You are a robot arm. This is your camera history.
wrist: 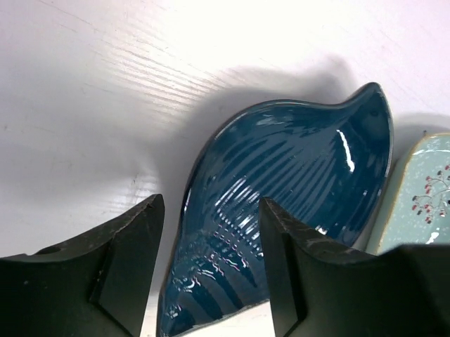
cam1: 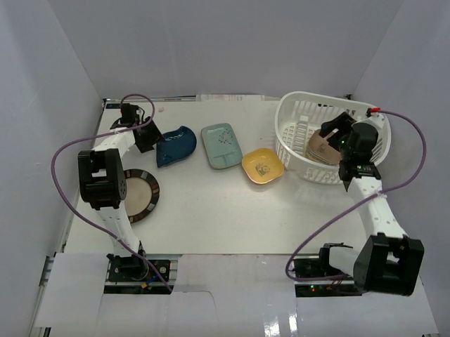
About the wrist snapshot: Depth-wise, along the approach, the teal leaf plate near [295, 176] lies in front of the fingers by 37 mm.
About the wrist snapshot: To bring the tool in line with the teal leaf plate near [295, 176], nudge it right.
